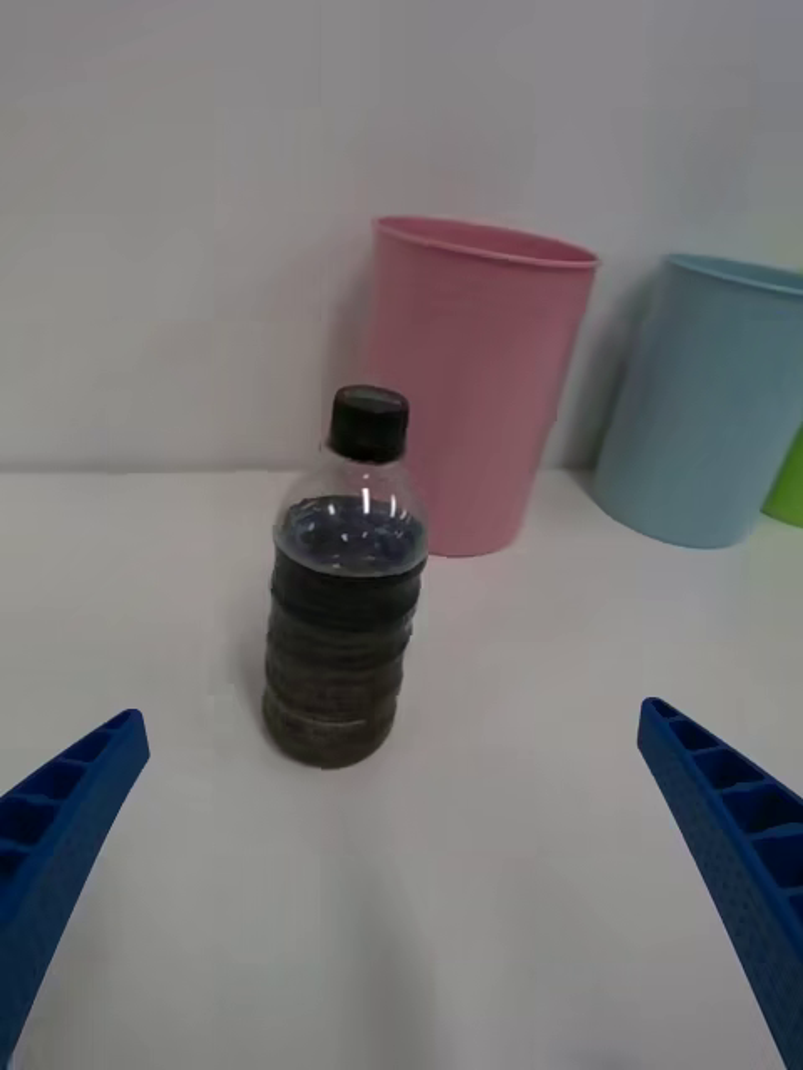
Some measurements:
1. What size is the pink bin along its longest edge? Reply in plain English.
From one end to the other, the pink bin is roughly 26.4cm.
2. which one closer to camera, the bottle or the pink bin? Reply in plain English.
In this photo, of the bottle and the pink bin, the one closer to the camera is the bottle.
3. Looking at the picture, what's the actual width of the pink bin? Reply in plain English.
The pink bin measures 13.9cm across.
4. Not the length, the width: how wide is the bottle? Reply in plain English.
The physical width of the bottle comes out to 6.3cm.
